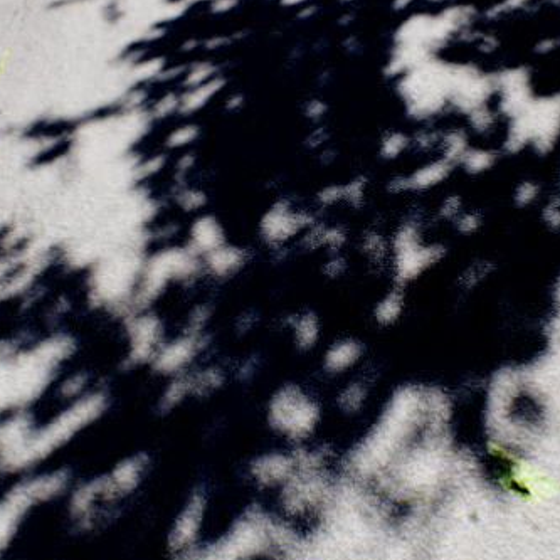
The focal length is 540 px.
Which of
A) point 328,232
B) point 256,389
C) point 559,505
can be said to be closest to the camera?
point 559,505

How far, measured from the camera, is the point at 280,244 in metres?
3.33

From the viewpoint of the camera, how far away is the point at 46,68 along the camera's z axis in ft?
14.4

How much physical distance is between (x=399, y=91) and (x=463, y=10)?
98 centimetres

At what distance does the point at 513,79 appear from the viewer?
11.3ft

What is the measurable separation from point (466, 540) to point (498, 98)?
8.60 ft

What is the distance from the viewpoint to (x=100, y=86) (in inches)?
165

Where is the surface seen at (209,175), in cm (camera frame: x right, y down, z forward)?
(-46, -72, 363)

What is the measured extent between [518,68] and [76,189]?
3.21 m

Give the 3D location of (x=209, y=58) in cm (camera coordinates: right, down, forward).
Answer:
(-55, -176, 409)

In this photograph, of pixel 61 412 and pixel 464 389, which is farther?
pixel 61 412

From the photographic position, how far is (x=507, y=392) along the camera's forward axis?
9.01 ft

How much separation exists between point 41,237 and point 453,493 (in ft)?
9.39

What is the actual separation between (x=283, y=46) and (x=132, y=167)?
1474 millimetres

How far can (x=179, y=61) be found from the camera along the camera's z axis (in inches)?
163

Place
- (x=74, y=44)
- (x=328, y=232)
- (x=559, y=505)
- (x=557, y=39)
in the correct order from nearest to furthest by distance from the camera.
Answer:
(x=559, y=505) < (x=328, y=232) < (x=557, y=39) < (x=74, y=44)

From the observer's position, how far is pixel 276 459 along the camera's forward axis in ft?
9.42

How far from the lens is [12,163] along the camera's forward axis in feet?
13.2

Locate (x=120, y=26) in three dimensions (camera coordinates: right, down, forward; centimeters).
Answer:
(-135, -216, 445)

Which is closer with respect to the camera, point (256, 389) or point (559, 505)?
point (559, 505)

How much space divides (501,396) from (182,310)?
1.81 meters

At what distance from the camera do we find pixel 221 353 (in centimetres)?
314
